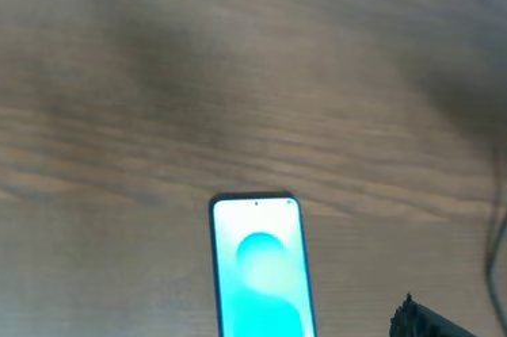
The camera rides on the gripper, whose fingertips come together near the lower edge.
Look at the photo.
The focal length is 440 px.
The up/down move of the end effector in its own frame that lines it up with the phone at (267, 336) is 7.2 in down.
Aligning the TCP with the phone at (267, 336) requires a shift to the right.
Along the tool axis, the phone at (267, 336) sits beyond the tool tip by 6.6 in.
